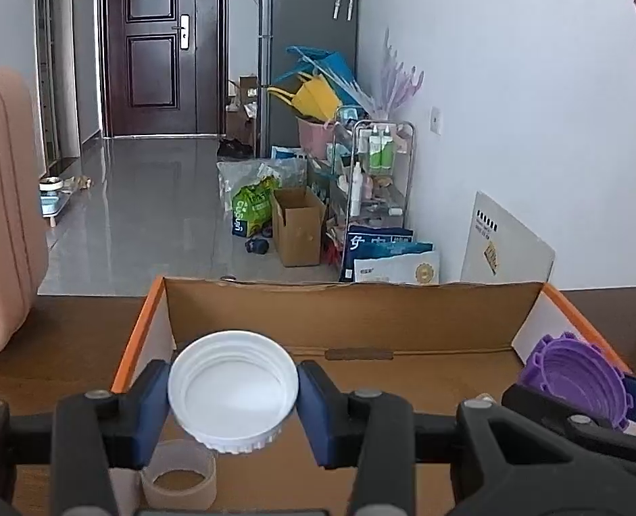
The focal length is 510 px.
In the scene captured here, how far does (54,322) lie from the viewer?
0.412m

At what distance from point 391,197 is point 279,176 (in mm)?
816

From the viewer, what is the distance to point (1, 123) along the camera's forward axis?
1.003 feet

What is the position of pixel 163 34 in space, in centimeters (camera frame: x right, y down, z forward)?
(-131.7, -199.7, 401.9)

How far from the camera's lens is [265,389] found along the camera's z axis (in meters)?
0.137

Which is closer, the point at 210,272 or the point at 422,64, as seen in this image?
the point at 422,64

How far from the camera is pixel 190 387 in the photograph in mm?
135

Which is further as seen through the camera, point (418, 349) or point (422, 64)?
point (422, 64)

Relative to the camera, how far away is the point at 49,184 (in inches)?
102.97

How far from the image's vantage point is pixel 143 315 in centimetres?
31.7

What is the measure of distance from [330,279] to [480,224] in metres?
0.832

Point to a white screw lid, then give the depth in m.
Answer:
(234, 392), 0.136 m

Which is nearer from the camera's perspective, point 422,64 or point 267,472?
point 267,472

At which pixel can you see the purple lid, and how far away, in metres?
(577, 380), 0.189 metres

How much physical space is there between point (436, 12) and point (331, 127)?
0.838m

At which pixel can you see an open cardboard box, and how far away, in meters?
(347, 316), 0.401 meters

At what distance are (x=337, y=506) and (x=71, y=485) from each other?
0.825 feet

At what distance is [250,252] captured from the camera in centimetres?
238.7

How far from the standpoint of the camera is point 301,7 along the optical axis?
259.9cm

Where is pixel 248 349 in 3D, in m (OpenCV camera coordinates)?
(-0.020, 0.026, 0.142)
